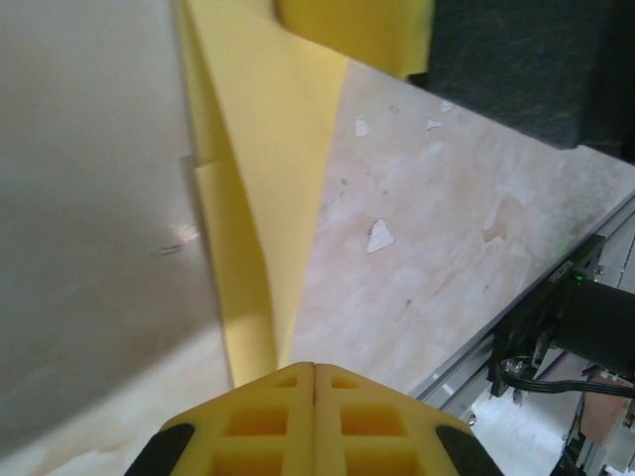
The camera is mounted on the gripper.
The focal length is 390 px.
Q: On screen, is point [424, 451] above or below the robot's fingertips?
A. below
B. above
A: A
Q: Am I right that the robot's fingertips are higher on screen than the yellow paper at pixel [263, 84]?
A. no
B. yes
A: A
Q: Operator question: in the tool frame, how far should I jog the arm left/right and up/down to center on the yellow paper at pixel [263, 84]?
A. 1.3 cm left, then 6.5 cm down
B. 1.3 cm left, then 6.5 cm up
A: B
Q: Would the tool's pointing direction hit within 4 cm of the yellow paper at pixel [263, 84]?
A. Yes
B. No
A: B
